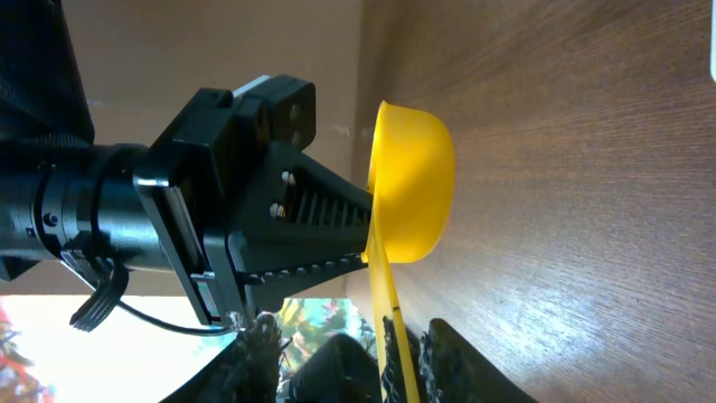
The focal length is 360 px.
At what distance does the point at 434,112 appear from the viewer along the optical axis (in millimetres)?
465

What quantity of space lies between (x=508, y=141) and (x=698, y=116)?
145 mm

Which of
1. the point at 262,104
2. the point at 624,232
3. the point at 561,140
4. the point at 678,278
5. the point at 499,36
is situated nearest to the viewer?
the point at 262,104

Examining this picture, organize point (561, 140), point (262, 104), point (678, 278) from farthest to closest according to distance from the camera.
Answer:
point (561, 140) → point (678, 278) → point (262, 104)

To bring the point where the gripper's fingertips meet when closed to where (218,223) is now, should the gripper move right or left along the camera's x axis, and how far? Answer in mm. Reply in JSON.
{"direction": "left", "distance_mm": 51}

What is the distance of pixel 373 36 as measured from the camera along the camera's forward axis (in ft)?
2.476

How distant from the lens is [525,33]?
30.7 cm

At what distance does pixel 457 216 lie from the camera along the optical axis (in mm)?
399

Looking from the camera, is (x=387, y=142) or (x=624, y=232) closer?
(x=387, y=142)

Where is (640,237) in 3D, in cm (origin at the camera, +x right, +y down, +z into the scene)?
(16.3, 2.1, 20.5)

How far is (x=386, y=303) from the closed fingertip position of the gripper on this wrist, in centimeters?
1.2

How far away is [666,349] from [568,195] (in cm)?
10.6

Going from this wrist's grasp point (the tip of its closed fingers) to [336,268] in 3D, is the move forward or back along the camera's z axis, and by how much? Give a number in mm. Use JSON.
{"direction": "forward", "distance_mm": 61}

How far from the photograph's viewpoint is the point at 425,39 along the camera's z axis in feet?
1.654

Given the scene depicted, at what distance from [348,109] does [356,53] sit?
0.440 ft

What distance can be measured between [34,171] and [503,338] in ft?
1.100

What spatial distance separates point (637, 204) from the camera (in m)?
0.208

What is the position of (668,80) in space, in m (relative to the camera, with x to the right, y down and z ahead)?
(0.171, -0.066, 0.196)

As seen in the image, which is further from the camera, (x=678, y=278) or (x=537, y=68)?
(x=537, y=68)

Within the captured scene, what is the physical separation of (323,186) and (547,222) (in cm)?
19.3

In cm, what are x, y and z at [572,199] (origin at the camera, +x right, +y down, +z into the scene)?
(15.2, -0.1, 25.2)

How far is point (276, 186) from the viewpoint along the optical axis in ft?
0.506

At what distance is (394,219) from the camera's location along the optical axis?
0.131 metres

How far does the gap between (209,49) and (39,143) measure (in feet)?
2.415

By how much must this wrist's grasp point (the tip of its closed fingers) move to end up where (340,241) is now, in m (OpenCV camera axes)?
(-0.006, -0.018, 0.053)

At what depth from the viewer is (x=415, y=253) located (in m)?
0.139

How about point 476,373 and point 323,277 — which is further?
point 323,277
